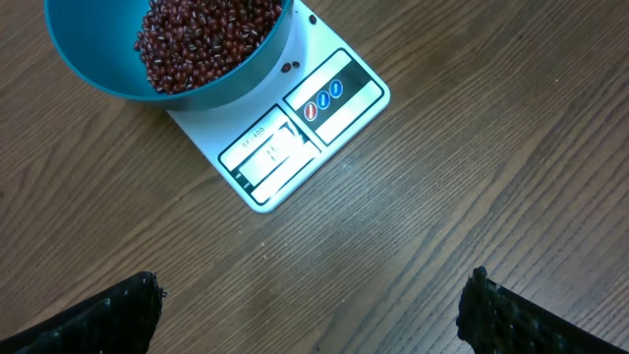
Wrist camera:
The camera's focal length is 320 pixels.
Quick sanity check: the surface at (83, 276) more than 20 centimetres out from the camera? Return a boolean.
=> True
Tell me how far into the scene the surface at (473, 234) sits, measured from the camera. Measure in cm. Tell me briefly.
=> Estimated at 25.6 centimetres.
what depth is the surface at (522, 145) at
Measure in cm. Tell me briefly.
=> Roughly 26.4 centimetres from the viewpoint.
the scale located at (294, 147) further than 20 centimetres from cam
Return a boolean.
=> True
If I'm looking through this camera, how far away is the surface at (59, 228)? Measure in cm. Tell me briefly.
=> Close to 28.9 centimetres.
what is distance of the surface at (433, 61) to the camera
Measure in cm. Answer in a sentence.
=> I'd say 28.4 centimetres.
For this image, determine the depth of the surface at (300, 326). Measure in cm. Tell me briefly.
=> 25.6 centimetres or so.
